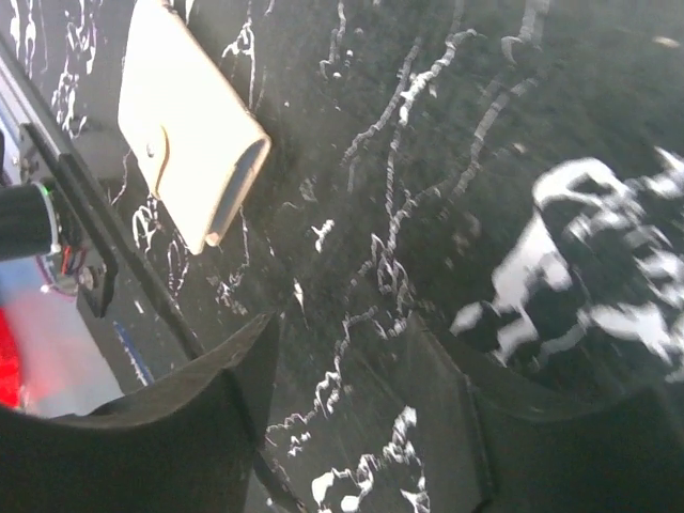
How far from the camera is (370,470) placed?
0.654ft

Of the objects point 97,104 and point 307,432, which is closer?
point 307,432

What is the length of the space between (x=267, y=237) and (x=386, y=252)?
70 millimetres

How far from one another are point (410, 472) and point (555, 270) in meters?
0.10

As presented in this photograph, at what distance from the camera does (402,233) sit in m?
0.16

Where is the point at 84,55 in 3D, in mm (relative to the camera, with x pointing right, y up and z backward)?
(-175, 137, -316)

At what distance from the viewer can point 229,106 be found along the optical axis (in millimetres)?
197

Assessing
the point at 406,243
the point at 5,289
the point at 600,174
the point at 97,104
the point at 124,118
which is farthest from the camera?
the point at 5,289

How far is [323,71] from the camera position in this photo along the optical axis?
0.17 m

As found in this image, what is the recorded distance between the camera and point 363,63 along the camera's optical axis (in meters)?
0.16

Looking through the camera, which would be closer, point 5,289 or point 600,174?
point 600,174

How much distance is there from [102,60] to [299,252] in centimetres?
20.9

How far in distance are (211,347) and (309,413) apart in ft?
0.28

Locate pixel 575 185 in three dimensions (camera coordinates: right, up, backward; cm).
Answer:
(6.1, 1.9, -12.0)

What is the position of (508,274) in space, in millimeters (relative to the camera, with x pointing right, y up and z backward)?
(50, -5, -138)

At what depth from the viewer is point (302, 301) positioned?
0.680 ft

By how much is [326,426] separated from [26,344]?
620 millimetres

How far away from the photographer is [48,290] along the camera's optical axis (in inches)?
19.11

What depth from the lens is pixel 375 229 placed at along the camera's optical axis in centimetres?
17.0

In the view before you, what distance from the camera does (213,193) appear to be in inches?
8.09

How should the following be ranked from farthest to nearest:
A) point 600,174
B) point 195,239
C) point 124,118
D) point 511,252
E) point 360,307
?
point 124,118, point 195,239, point 360,307, point 511,252, point 600,174

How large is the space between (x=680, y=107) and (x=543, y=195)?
3.6 cm

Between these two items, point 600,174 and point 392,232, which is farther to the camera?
point 392,232
